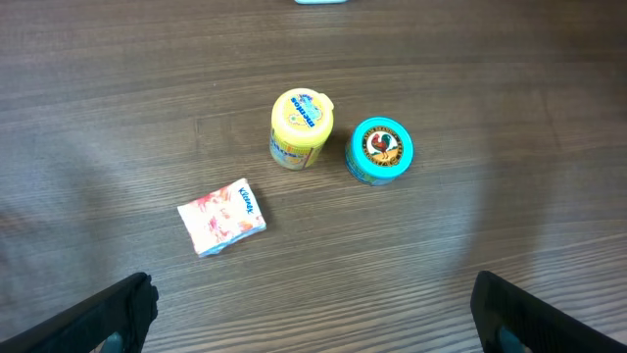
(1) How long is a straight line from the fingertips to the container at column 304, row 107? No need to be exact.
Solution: Approx. 21 centimeters
